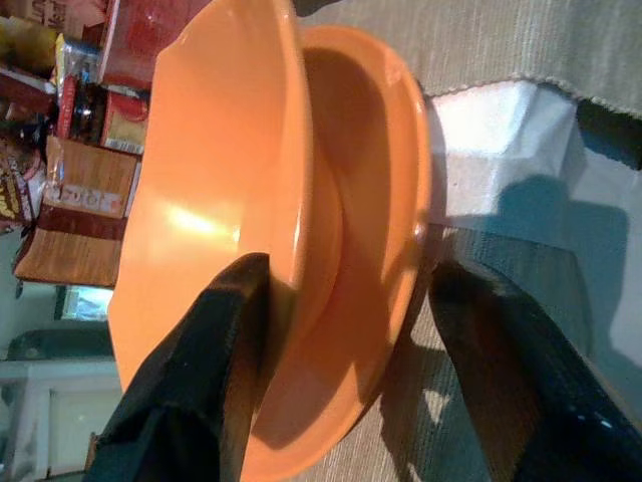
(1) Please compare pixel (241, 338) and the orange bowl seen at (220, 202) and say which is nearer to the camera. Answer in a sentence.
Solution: Weighing pixel (241, 338) against the orange bowl seen at (220, 202) for camera distance, the nearer is pixel (241, 338).
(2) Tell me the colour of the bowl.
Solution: The bowl is orange.
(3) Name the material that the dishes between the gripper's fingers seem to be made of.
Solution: Smooth, glossy plastic
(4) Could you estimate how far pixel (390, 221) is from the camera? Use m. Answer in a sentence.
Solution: Along the camera's viewing axis, pixel (390, 221) is 0.126 meters out.
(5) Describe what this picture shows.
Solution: Two dark gripper fingers are positioned around an orange bowl and a matching dish on a cloth-covered surface, with assorted packaged goods in the background.
